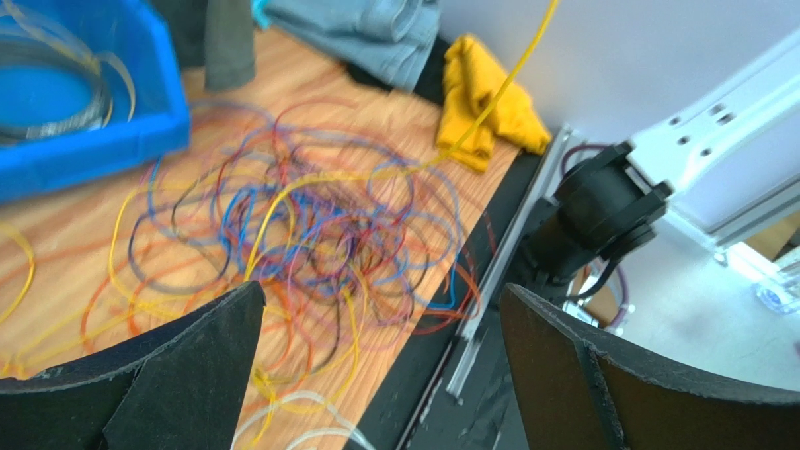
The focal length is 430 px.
what's the side-to-side gap from the fingers to the blue bin at (73, 163)
A. right 0.219 metres
B. left 0.219 metres
Answer: B.
Tell me whether the jaws would still fall short of the blue bin at (73, 163) once pushed 0.11 metres along their axis.
A. Yes
B. No
Answer: A.
